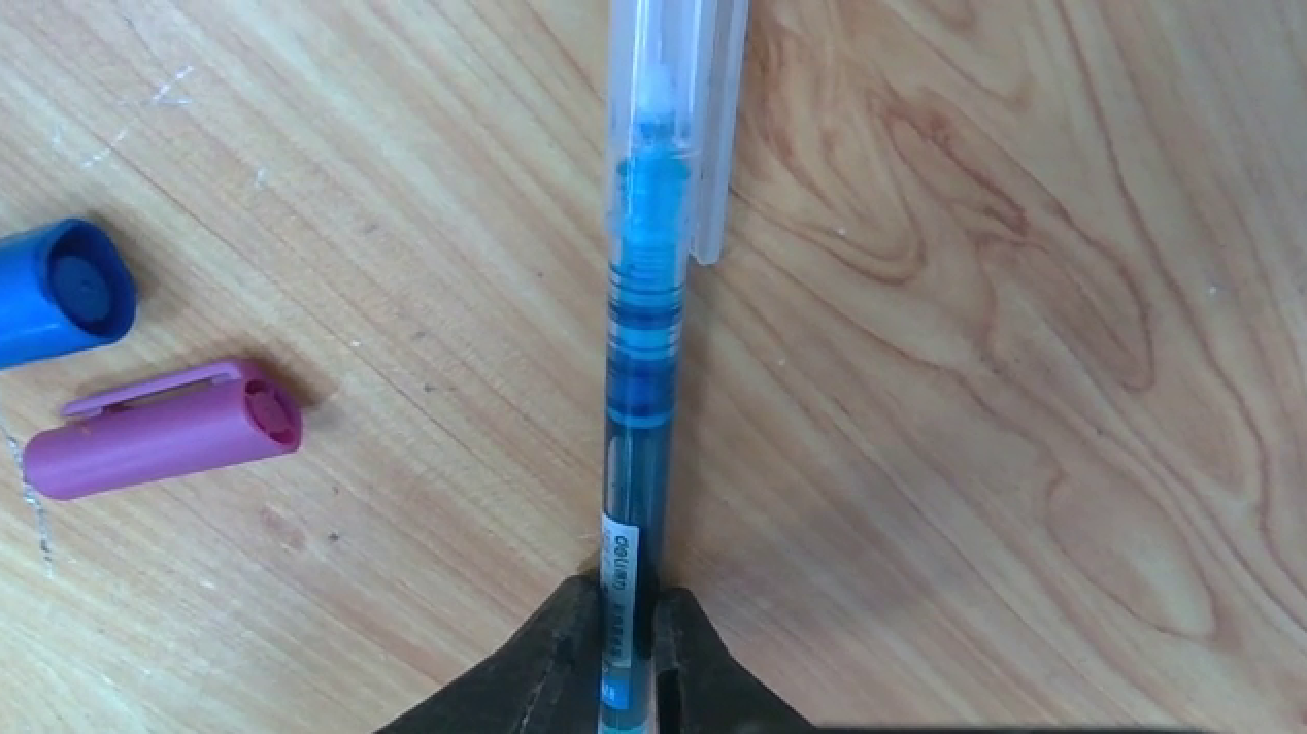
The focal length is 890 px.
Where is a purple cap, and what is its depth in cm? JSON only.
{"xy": [139, 434], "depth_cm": 12.6}
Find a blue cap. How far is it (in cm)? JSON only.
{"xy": [29, 299], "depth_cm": 10.9}
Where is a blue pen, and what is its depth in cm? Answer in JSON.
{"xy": [691, 176], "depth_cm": 10.6}
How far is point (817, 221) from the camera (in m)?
0.11
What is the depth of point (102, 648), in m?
0.17
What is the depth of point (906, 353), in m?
0.12
